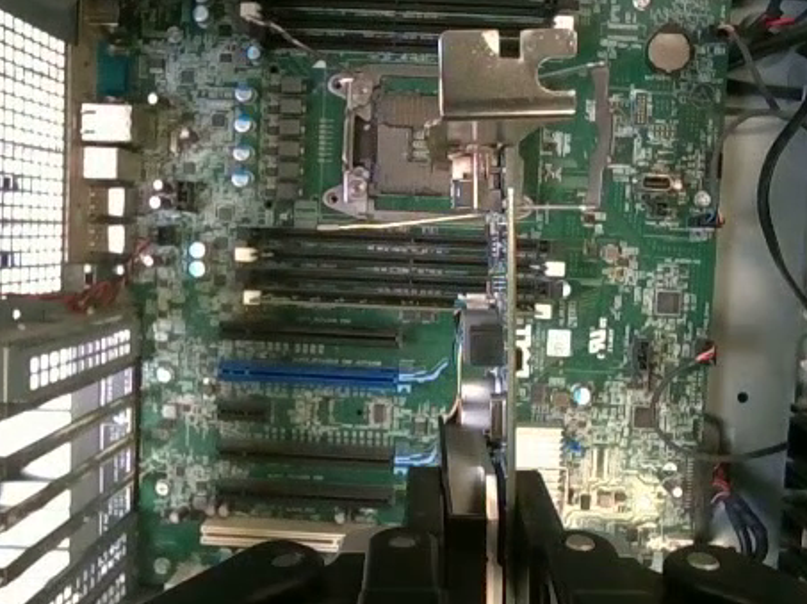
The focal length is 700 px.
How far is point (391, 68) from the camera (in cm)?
34.0
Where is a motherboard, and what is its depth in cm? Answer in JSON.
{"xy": [314, 257], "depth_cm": 34.5}
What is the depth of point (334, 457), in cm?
34.8
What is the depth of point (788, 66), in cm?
34.7
